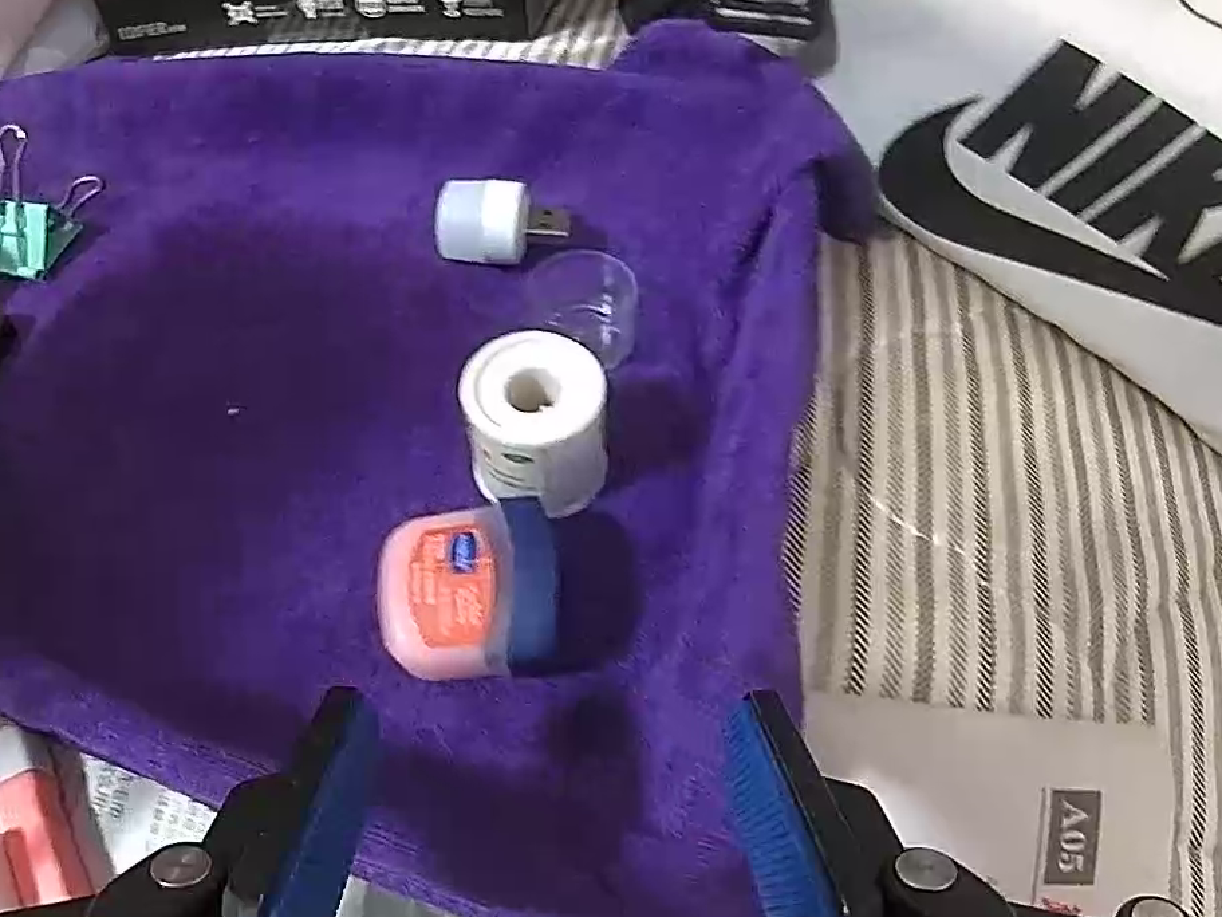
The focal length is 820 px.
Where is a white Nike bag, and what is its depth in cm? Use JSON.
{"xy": [1179, 42], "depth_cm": 12.2}
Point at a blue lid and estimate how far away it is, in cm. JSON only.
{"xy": [532, 612], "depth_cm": 15.2}
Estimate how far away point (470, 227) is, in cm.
20.8
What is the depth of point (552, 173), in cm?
22.9
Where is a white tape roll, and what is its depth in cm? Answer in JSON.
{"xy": [532, 388], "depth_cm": 16.9}
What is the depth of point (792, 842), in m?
0.084
